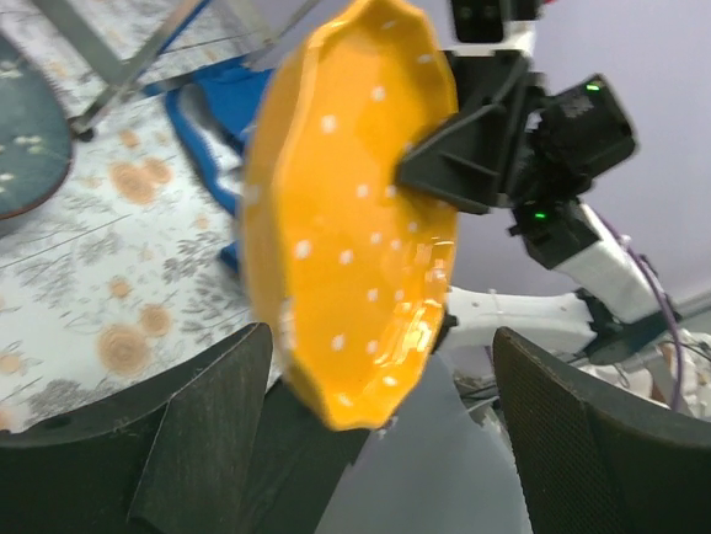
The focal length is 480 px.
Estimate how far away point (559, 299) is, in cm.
60.0
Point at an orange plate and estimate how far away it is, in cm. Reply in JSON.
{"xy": [349, 254], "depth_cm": 22.0}
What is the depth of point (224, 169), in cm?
55.2
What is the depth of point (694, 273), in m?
0.741
